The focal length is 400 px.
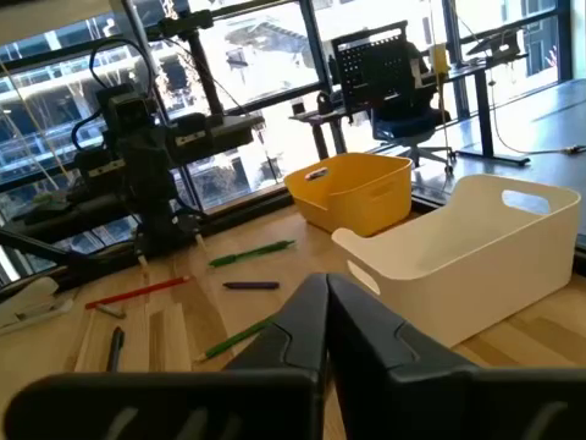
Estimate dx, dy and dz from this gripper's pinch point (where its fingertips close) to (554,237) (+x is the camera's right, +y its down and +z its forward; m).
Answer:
(0.212, -0.004, 0.224)

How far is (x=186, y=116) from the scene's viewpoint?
23.88 inches

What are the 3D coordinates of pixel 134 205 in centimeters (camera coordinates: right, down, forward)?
(-28.1, -2.5, 69.9)

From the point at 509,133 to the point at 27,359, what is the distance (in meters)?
4.00

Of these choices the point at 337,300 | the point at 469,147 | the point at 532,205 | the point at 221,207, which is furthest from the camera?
the point at 469,147

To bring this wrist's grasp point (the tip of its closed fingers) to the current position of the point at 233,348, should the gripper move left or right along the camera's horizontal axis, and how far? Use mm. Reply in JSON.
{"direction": "left", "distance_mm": 71}

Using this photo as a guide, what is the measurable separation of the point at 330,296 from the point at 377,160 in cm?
58.7

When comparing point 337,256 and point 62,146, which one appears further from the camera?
point 62,146

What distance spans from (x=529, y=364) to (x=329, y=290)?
0.900 ft

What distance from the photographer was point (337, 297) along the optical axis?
8.8 cm

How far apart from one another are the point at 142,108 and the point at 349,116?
2.02m

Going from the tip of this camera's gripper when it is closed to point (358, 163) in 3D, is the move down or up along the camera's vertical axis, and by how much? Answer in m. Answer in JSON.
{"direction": "up", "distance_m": 0.118}

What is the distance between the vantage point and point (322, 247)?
57.1cm

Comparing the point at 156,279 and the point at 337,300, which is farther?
the point at 156,279

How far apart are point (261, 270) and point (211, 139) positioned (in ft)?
0.70

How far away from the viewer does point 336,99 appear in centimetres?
254.7

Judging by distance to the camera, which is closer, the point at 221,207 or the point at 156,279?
the point at 156,279

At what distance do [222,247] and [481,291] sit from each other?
447mm

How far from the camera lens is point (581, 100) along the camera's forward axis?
12.858 ft

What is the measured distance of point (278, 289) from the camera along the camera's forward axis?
0.49 meters

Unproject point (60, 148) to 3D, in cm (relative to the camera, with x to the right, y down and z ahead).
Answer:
(-193.1, -59.2, 325.6)

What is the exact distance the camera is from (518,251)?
0.32 m

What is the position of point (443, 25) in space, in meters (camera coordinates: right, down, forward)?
(1.438, -1.861, 3.760)

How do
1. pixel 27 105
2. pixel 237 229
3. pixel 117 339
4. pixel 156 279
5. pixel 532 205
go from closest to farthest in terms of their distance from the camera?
pixel 532 205 < pixel 117 339 < pixel 156 279 < pixel 237 229 < pixel 27 105

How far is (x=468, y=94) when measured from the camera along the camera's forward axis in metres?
3.70

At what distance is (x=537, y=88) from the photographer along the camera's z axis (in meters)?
4.56

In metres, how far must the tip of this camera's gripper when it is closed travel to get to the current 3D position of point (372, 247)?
0.34
